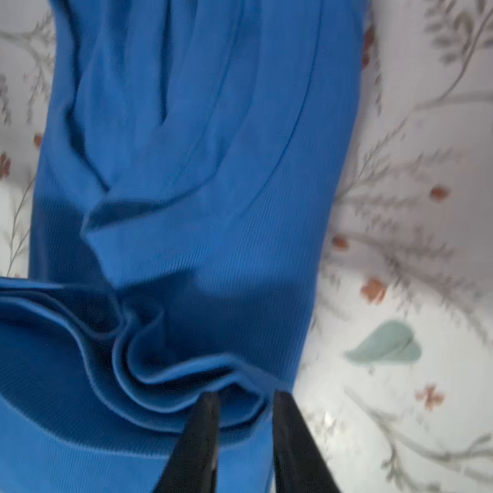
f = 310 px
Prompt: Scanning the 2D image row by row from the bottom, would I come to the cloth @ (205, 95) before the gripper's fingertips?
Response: no

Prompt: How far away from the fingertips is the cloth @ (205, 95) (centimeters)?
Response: 12.6

